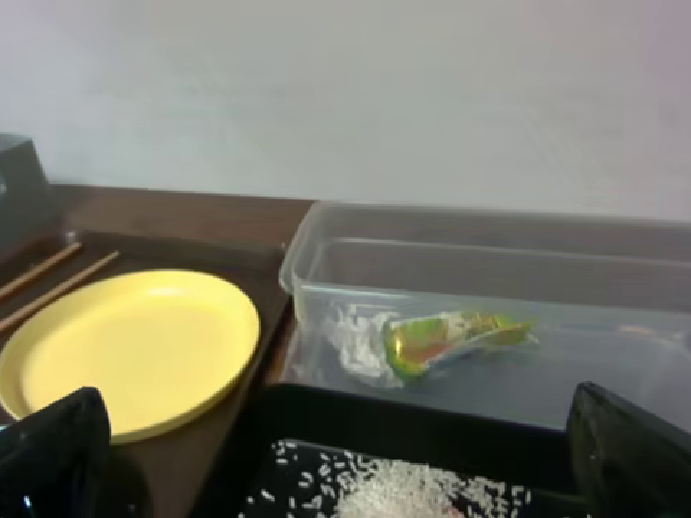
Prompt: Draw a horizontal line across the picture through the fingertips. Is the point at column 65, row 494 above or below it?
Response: Below

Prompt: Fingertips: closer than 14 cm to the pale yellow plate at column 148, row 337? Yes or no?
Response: No

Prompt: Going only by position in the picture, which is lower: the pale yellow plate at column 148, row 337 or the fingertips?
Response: The fingertips

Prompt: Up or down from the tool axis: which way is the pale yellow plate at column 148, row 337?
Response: Down

